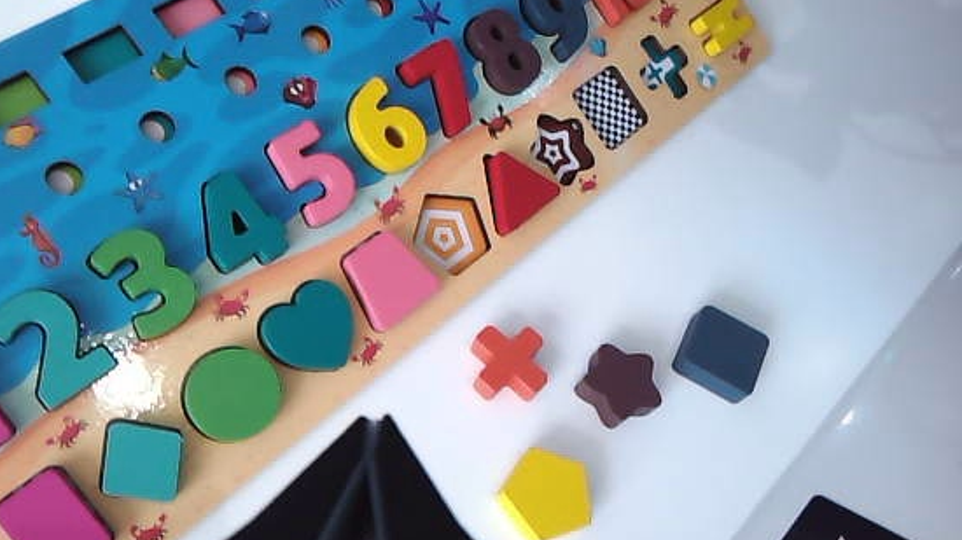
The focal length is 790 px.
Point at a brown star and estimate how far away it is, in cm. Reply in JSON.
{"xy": [618, 385], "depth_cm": 32.3}
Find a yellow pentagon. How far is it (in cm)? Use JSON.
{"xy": [544, 495], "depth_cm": 29.9}
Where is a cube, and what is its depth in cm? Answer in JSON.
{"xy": [723, 350], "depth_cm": 33.7}
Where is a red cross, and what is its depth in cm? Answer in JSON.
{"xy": [509, 359], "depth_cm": 32.2}
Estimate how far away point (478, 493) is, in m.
0.31
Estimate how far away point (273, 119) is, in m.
0.32
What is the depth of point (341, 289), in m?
0.32
